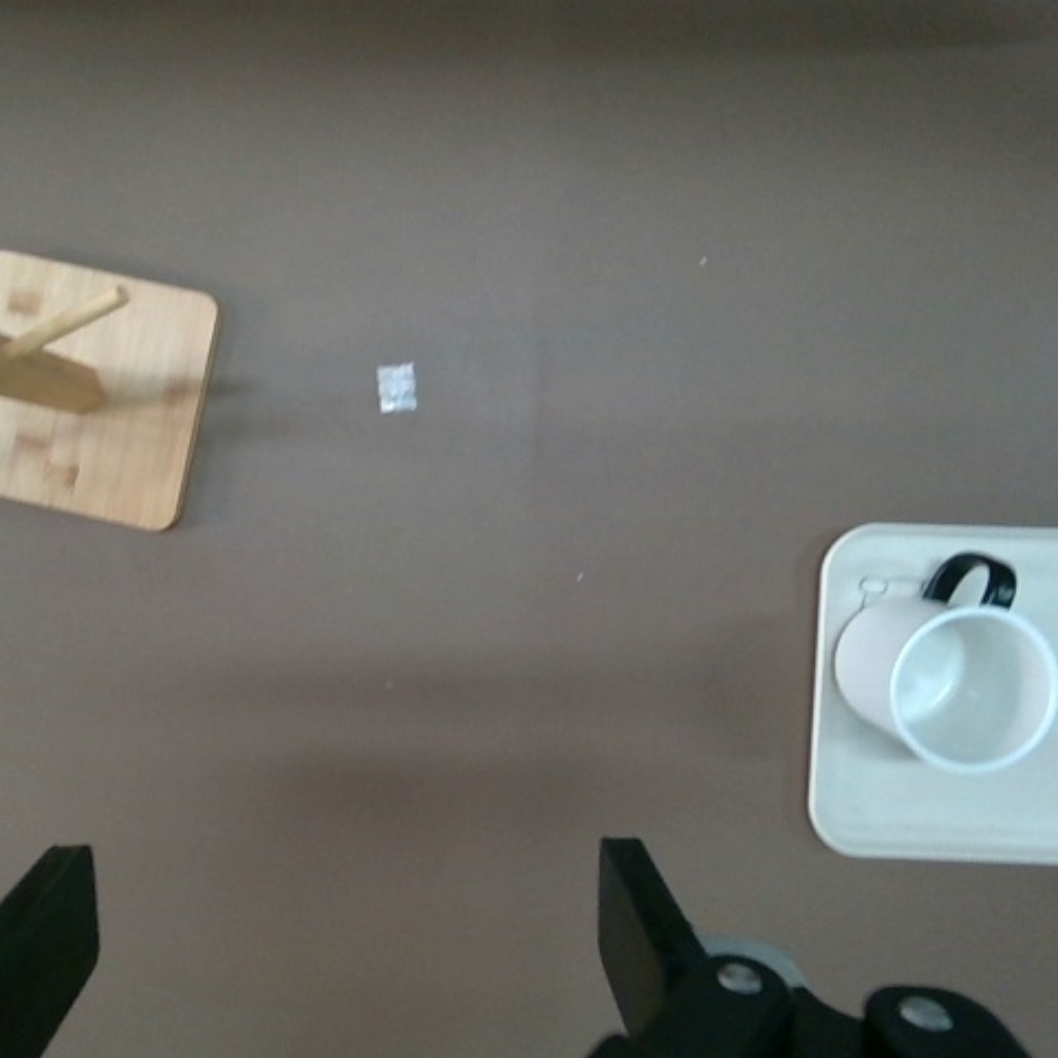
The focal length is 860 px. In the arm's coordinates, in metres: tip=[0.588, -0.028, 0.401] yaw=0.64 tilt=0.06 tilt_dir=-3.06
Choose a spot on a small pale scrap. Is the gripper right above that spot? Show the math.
Small pale scrap: pixel (397, 386)
Where the gripper would land: (421, 595)
Error right in the picture ≈ -0.012 m
Error up in the picture ≈ 0.138 m
Picture right, in the arm's axes = (cos(yaw), sin(yaw)) = (cos(0.64), sin(0.64)) = (0.802, 0.597)
Picture up, in the arm's axes = (-sin(yaw), cos(yaw)) = (-0.597, 0.802)
Move = error right × picture right + error up × picture up = -0.012 × (0.802, 0.597) + 0.138 × (-0.597, 0.802) = (-0.092, 0.104) m
Goal = tip + move = (0.588, -0.028) + (-0.092, 0.104) = (0.496, 0.076) m
Distance to move = √((-0.092)² + 0.104²) = 0.139 m
Lined up (within 0.02 m)? 0.139 ≥ 0.02, so no
